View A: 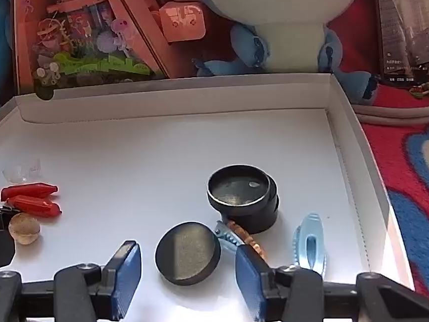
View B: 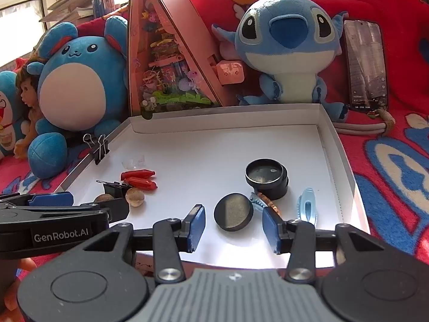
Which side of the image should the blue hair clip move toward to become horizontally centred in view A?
Left.

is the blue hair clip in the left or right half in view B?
Right.

